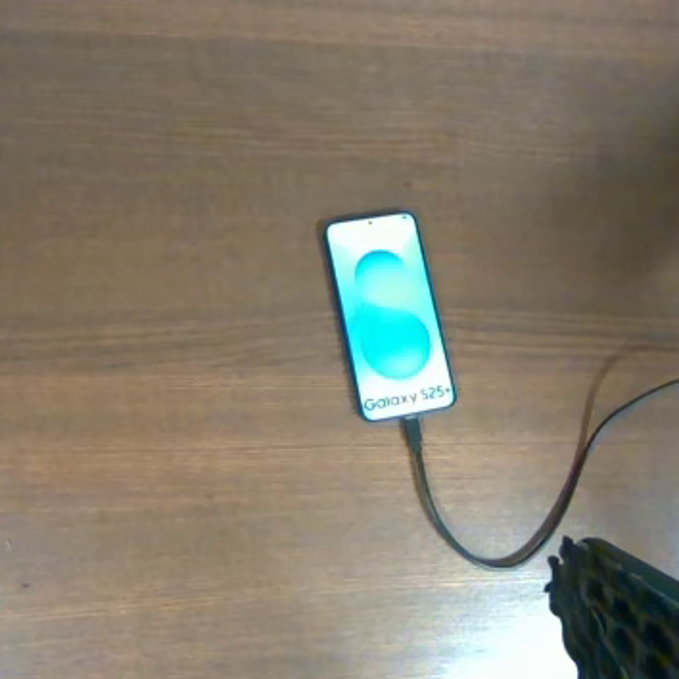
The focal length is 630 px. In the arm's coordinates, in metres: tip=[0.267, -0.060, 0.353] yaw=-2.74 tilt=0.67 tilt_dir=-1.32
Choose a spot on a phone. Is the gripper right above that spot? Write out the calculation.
Phone: pixel (376, 252)
Where the gripper would land: (217, 493)
Gap right in the picture ≈ 0.120 m
Gap up in the picture ≈ 0.187 m
Picture right, in the arm's axes = (cos(yaw), sin(yaw)) = (cos(-2.74), sin(-2.74)) = (-0.920, -0.391)
Picture up, in the arm's axes = (-sin(yaw), cos(yaw)) = (0.391, -0.920)
Move = gap right × picture right + gap up × picture up = 0.120 × (-0.920, -0.391) + 0.187 × (0.391, -0.920) = (-0.037, -0.219) m
Target = tip + move = (0.267, -0.060) + (-0.037, -0.219) = (0.230, -0.279) m
Distance to move = √((-0.037)² + (-0.219)²) = 0.222 m
Lined up (within 0.02 m)? 0.222 ≥ 0.02, so no
